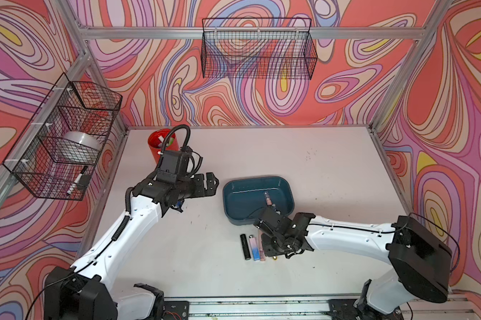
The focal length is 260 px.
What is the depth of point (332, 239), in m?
0.543
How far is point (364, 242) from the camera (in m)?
0.492
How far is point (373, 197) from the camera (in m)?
0.996
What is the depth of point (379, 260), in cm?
48.2
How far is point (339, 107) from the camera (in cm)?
119.3
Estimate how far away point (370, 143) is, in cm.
118.2
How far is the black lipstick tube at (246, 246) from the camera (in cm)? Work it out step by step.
Real size ≈ 8.7 cm
Opposite edges: (242, 233), (249, 260)
Apparent size = √((249 - 242)² + (260 - 233)²) = 28 px
Depth = focal length · real size / apparent size = 260 · 8.7 / 28 = 80.8 cm
